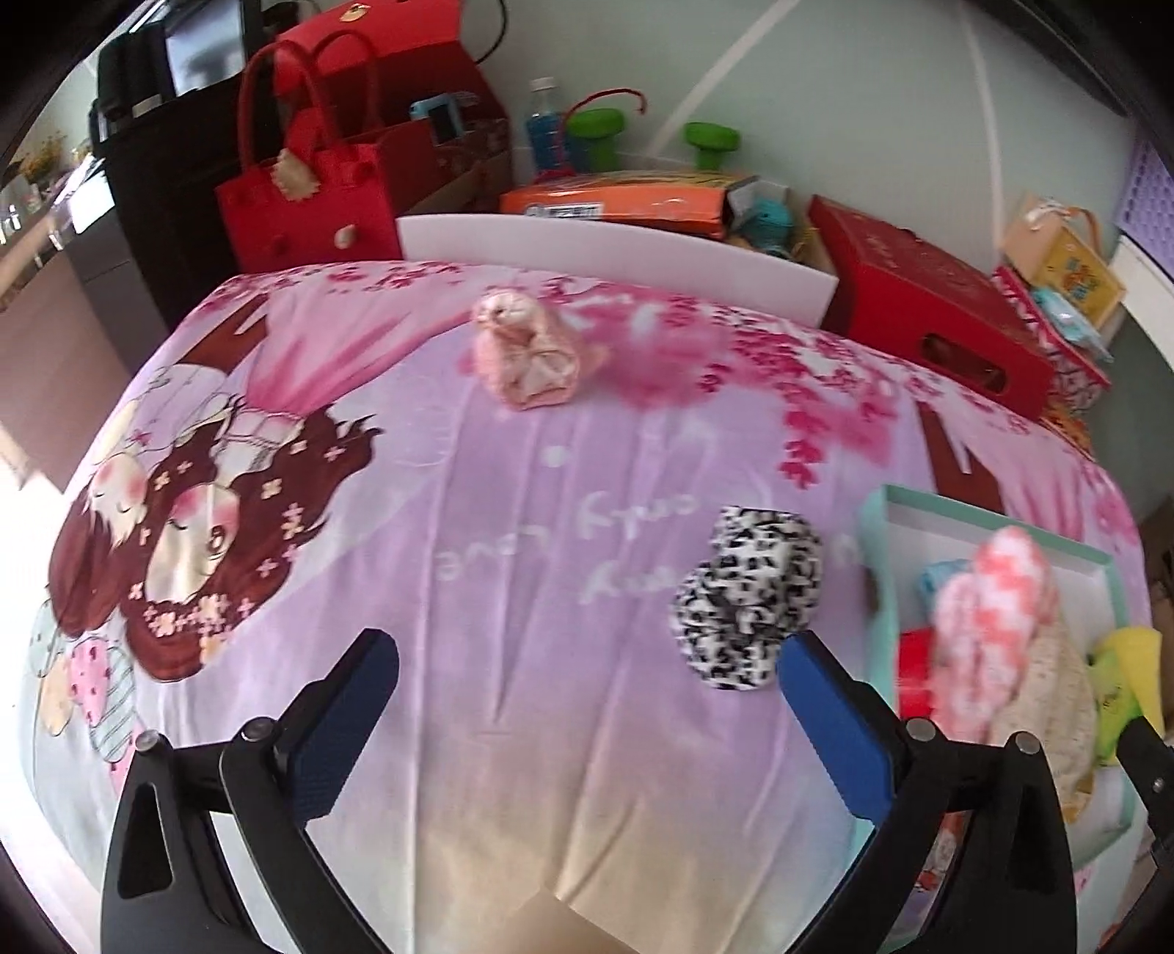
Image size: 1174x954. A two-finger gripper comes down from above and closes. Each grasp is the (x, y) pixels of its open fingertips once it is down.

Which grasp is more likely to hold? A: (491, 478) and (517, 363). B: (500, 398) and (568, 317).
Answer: B

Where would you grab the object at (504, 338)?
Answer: [[475, 398], [586, 321]]

